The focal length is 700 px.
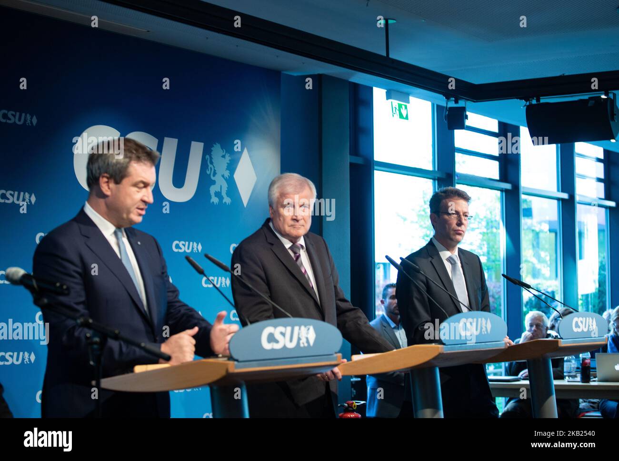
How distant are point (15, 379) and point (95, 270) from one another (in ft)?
8.44

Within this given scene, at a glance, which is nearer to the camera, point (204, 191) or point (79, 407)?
point (79, 407)

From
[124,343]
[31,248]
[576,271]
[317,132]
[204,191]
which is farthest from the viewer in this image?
[576,271]

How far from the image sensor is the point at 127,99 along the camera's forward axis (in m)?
5.00

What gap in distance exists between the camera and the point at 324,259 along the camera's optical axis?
3.03 metres

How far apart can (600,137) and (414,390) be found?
160 inches

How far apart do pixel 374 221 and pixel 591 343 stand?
13.9ft

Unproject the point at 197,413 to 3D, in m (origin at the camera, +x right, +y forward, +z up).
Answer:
(-0.86, 5.33, -1.40)

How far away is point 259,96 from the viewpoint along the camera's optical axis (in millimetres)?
5910

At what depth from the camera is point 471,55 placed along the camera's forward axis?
623cm

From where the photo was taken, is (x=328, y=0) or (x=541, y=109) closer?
(x=328, y=0)

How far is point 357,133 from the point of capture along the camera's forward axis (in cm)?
732

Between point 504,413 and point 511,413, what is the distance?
6 centimetres

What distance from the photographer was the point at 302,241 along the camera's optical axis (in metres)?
2.99

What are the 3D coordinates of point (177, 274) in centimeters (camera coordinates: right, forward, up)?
(-100, 525, -33)

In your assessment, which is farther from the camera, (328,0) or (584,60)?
(584,60)

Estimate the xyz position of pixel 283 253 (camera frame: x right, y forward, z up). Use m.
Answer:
(-0.11, 2.86, -0.10)

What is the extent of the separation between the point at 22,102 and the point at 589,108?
4.45 m

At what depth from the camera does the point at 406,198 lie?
7867mm

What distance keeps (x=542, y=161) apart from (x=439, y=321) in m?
7.56

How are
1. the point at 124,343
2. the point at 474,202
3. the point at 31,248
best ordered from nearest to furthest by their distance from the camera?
the point at 124,343, the point at 31,248, the point at 474,202

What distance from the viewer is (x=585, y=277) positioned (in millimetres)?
11055
